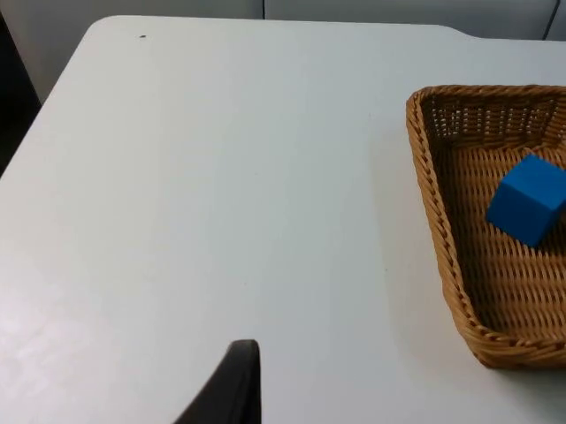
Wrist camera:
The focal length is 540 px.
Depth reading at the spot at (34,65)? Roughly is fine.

37 inches.

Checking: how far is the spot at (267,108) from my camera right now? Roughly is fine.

26 inches.

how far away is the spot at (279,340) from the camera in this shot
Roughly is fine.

18 inches.

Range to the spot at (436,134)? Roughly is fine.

23 inches.

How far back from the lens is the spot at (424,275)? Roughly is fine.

19 inches.

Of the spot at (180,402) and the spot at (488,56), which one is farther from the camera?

The spot at (488,56).

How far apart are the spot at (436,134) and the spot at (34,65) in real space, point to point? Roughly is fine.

28 inches.

